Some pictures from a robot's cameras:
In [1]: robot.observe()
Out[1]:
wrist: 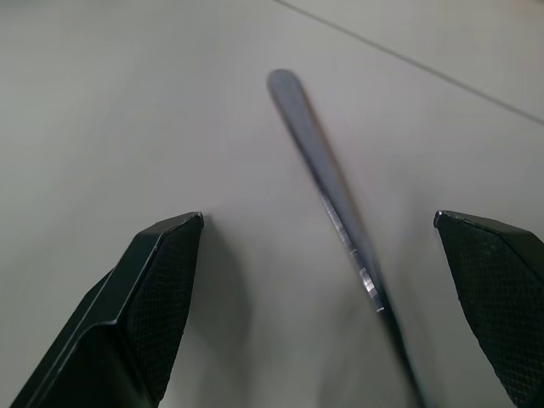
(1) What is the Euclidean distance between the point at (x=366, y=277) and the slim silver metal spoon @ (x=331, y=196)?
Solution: 27 mm
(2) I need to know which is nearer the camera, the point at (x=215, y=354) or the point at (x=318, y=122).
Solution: the point at (x=215, y=354)
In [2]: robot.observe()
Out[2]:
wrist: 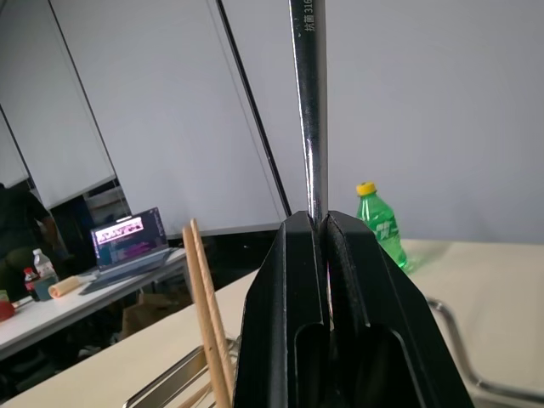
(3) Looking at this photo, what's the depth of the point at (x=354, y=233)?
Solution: 77 mm
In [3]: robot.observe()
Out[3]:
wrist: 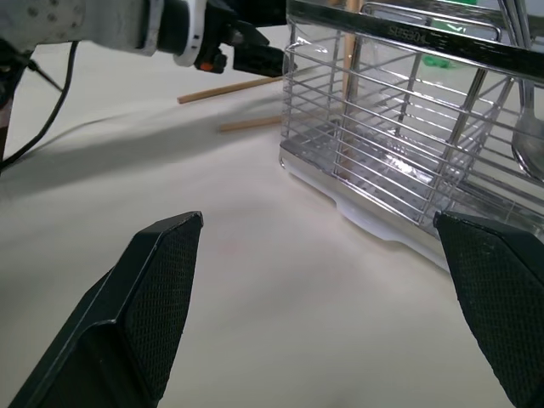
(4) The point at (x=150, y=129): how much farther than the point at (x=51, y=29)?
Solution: 127 mm
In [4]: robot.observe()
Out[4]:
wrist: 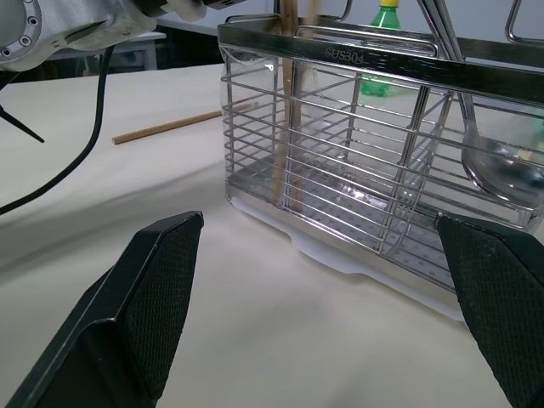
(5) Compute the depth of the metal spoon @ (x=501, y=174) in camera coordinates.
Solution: 161 mm
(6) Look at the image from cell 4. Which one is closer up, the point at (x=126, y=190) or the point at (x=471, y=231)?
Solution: the point at (x=471, y=231)
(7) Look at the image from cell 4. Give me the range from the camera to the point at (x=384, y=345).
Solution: 199 mm
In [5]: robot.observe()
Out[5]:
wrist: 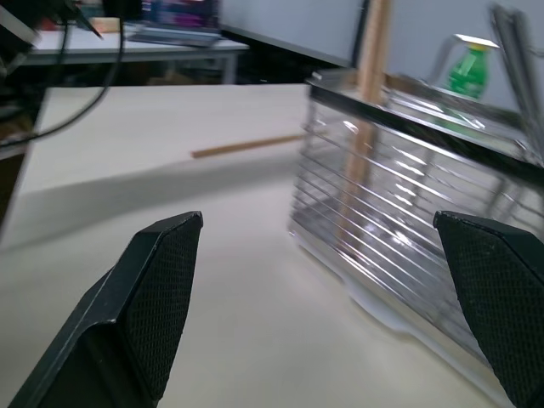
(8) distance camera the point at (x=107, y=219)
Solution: 322 mm
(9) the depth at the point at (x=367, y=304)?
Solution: 251 mm
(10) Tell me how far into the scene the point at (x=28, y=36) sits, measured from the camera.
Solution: 245 mm
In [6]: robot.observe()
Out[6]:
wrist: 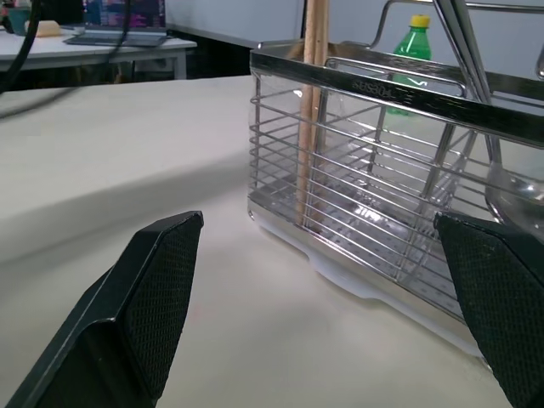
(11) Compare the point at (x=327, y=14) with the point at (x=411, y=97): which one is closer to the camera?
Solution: the point at (x=411, y=97)
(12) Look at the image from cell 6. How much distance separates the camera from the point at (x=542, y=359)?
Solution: 61 mm
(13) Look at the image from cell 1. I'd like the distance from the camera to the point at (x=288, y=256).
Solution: 99 mm
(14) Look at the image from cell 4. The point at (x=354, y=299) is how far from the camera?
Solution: 228 mm
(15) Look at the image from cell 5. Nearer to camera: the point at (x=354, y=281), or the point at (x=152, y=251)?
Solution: the point at (x=152, y=251)
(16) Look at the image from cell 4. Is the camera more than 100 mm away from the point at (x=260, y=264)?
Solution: yes
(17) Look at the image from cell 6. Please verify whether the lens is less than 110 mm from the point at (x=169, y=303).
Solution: yes
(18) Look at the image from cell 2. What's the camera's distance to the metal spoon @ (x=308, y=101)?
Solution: 93 mm
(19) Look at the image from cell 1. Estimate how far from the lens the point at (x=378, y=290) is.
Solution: 95 mm
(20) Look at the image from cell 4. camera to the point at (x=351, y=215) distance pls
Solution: 225 mm
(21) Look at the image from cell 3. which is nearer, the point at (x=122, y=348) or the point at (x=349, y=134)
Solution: the point at (x=122, y=348)
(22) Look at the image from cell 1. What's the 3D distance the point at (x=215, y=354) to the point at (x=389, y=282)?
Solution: 52 mm
